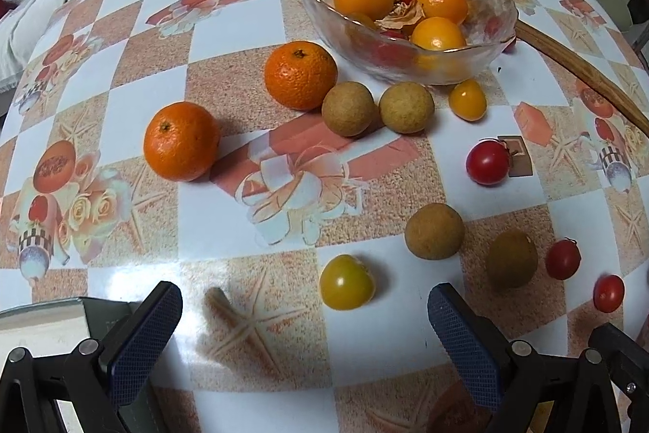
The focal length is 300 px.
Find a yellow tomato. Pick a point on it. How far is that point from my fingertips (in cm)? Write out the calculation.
Where the fingertips would meet: at (302, 275), depth ≈ 13.1 cm
Yellow tomato: at (347, 285), depth ≈ 10.6 cm
Forward = object depth - fingertip depth = 10.6 - 13.1 = -2.5 cm
Right of the fingertips ≈ 1.6 cm
Down from the fingertips ≈ -0.2 cm
Straight-line distance = √(forward² + right² + down²) = √((-2.5)² + 1.6² + (-0.2)²) = 3.0 cm
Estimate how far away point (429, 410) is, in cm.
10.1
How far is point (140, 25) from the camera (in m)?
0.20
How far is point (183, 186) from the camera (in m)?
0.14
